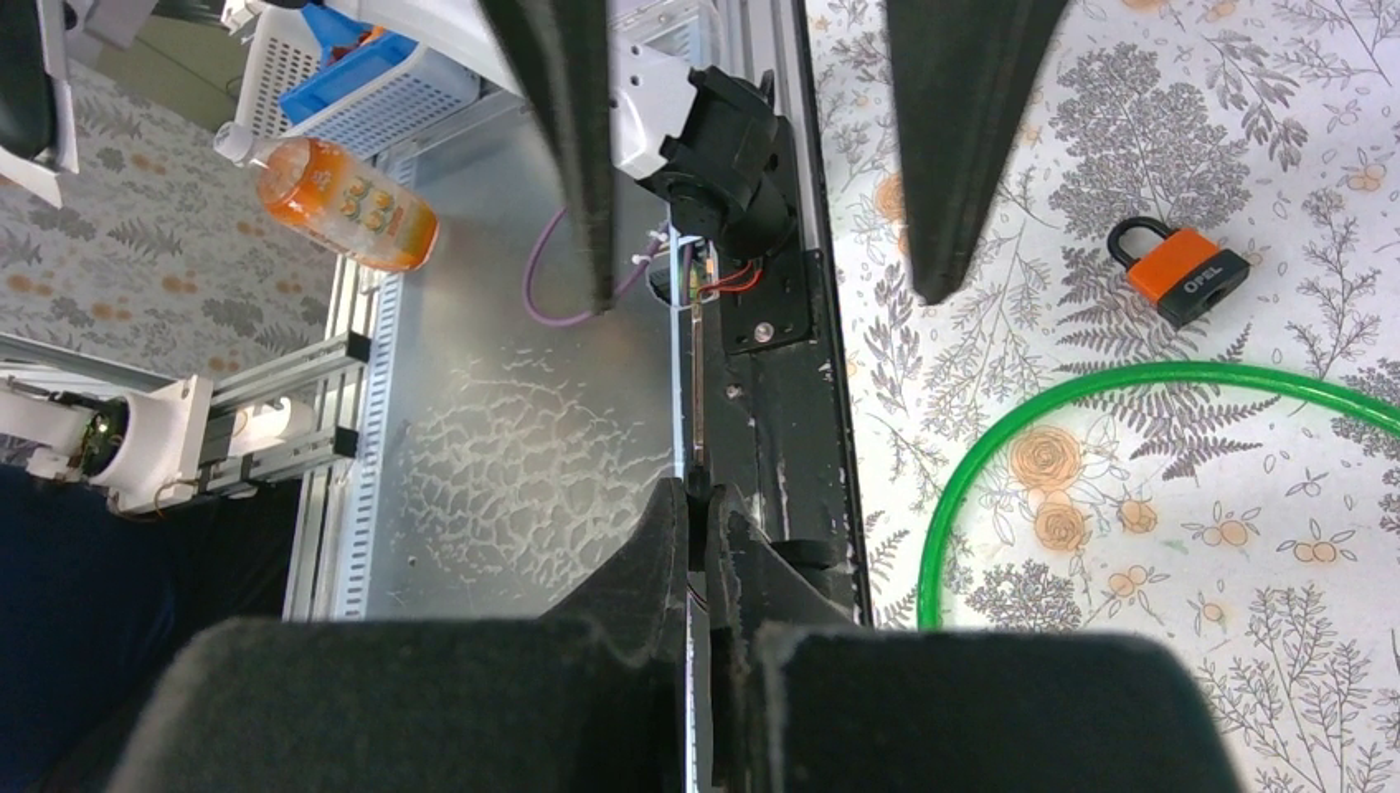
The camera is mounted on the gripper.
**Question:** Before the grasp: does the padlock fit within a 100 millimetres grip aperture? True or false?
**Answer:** true

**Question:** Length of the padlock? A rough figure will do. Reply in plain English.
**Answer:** 69 millimetres end to end.

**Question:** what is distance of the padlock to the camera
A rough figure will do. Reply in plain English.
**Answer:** 395 millimetres, roughly.

